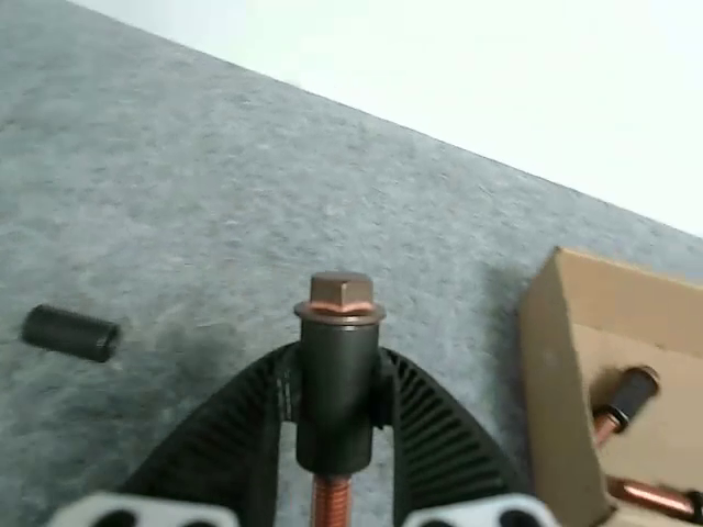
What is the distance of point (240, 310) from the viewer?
0.813 feet

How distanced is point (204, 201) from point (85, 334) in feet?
0.403

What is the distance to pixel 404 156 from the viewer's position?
0.410 m

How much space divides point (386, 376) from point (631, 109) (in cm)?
37.2

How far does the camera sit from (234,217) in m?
0.301

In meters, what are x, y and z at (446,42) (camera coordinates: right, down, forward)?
(0.066, -0.178, 0.399)

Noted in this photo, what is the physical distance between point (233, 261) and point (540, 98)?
285mm

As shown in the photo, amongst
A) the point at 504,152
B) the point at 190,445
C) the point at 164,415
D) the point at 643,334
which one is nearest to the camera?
the point at 190,445

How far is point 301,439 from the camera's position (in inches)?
4.56

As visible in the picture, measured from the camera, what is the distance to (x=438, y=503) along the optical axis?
0.078 metres

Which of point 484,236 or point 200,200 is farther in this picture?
point 484,236

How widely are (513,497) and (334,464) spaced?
47mm

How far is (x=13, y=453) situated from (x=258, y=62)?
37.6 centimetres

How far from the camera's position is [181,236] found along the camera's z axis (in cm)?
27.9

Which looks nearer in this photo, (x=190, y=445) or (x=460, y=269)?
(x=190, y=445)

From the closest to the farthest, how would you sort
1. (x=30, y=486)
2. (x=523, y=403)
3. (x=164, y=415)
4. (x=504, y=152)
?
(x=30, y=486), (x=164, y=415), (x=523, y=403), (x=504, y=152)

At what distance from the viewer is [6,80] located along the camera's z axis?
35.1 cm

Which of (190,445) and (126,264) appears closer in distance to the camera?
(190,445)

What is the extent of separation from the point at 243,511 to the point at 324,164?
31.7 centimetres

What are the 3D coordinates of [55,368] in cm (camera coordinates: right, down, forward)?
(-12.8, 4.3, 20.6)

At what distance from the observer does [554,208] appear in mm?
407

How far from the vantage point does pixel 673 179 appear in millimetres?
410

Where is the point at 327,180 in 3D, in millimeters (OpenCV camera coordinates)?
(-26, -60, 356)
